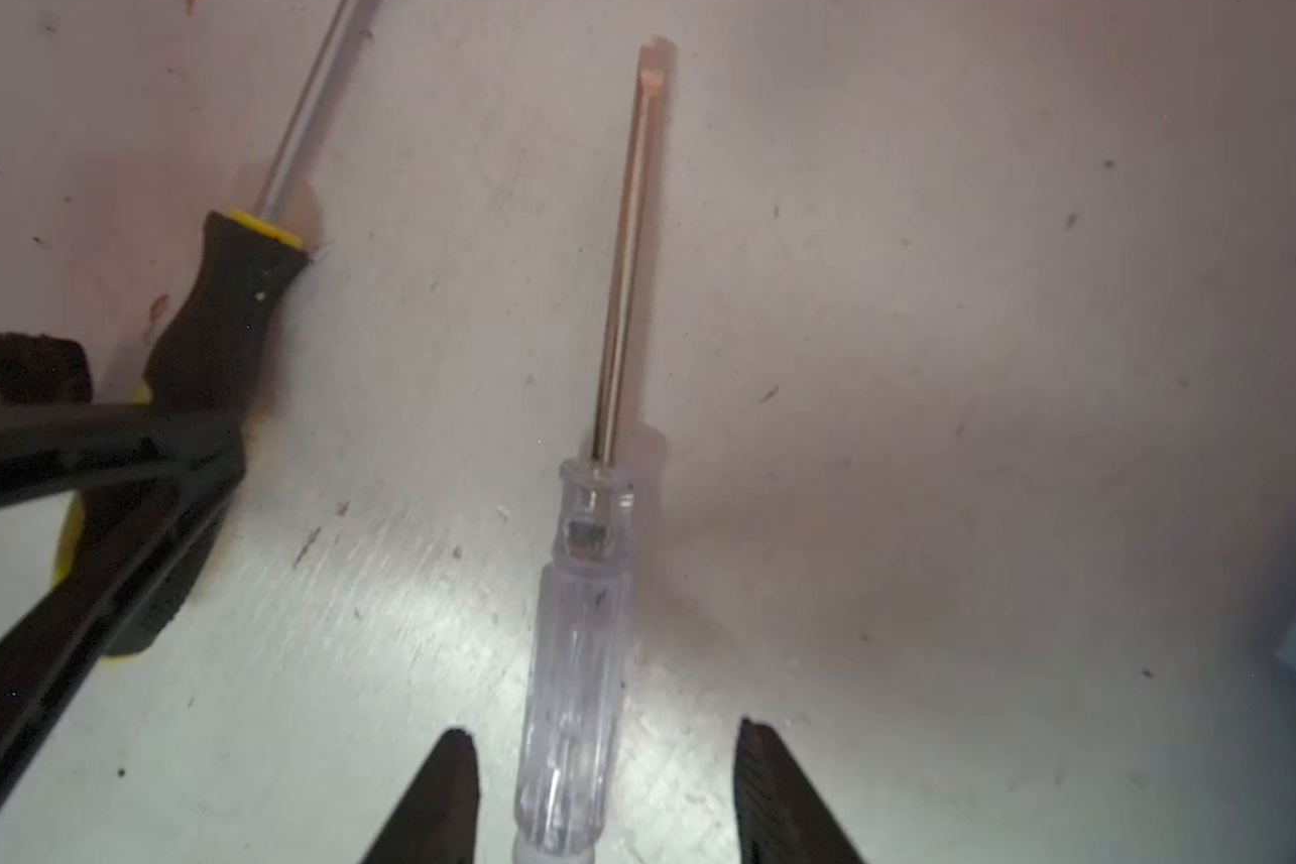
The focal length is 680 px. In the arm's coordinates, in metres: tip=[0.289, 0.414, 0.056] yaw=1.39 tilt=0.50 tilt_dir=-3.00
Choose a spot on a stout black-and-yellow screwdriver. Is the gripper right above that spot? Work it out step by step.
Stout black-and-yellow screwdriver: pixel (206, 358)
Where the gripper would land: (620, 657)
Error right in the picture ~ -0.075 m
Error up in the picture ~ 0.054 m
Picture right, in the arm's axes = (cos(yaw), sin(yaw)) = (cos(1.39), sin(1.39)) = (0.180, 0.984)
Picture up, in the arm's axes = (-sin(yaw), cos(yaw)) = (-0.984, 0.180)
Move = error right * picture right + error up * picture up = -0.075 * (0.180, 0.984) + 0.054 * (-0.984, 0.180) = (-0.067, -0.064) m
New position = tip + move = (0.289, 0.414) + (-0.067, -0.064) = (0.222, 0.350) m
Length of the move = sqrt((-0.067)**2 + (-0.064)**2) = 0.093 m
Lined up (within 0.02 m)? 0.093 >= 0.02, so no
